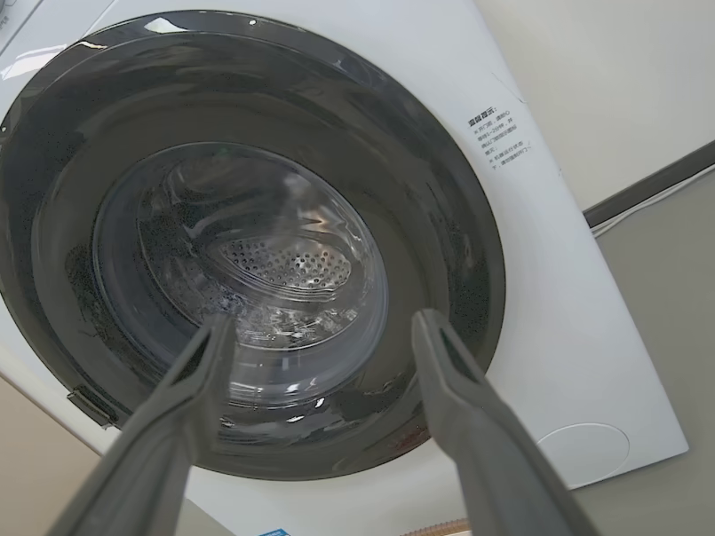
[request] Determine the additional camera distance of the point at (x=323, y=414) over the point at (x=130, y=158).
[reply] approx. 4.9in
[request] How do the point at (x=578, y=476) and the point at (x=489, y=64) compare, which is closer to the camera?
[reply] the point at (x=489, y=64)
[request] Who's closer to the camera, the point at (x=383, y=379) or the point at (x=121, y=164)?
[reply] the point at (x=121, y=164)
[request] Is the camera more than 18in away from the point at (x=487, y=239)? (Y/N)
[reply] N
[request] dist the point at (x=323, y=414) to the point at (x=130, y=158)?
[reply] approx. 12.6in
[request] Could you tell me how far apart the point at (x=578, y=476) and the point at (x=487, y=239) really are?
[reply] approx. 14.1in
